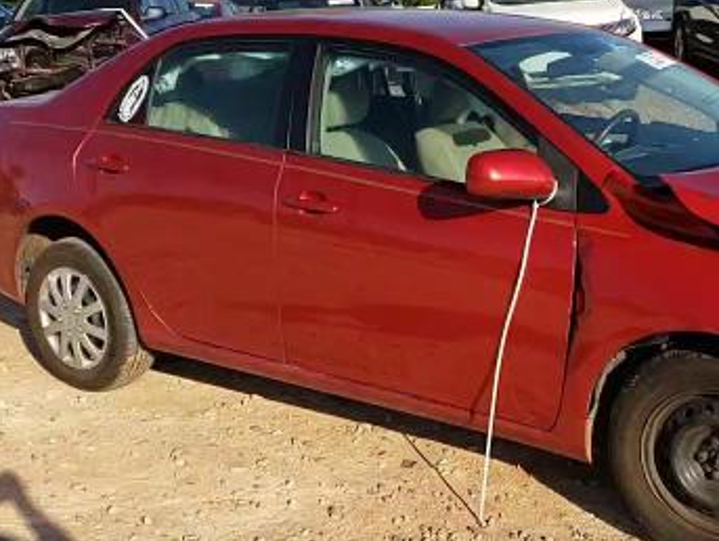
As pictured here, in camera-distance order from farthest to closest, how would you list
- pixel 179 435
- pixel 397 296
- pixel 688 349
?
pixel 179 435, pixel 397 296, pixel 688 349

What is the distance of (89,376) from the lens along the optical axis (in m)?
5.17

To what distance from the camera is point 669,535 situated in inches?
136

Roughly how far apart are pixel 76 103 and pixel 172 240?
939 mm

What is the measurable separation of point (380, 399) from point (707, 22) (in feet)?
38.9

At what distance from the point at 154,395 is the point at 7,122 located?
147cm

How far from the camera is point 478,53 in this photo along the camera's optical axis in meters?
3.96

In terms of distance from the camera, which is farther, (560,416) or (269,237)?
(269,237)

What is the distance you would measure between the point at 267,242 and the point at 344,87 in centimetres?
65

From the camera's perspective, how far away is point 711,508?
11.1 ft

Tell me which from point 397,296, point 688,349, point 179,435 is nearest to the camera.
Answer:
point 688,349

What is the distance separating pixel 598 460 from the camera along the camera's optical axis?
368 cm

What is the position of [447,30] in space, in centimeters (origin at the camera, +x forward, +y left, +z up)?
(422, -33, 91)

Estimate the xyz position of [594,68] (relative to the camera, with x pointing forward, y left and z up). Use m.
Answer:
(4.20, -0.89, 0.77)

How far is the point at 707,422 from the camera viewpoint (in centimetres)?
330

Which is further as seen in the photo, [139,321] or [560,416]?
[139,321]

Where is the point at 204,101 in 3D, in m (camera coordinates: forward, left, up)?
(4.67, 0.63, 0.69)

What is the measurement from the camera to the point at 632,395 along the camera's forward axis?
3.42 m

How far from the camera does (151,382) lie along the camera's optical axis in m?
5.29

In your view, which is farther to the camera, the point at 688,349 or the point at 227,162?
the point at 227,162

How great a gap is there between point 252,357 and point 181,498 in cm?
63

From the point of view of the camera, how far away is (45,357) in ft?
17.6

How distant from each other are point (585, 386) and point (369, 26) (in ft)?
5.43
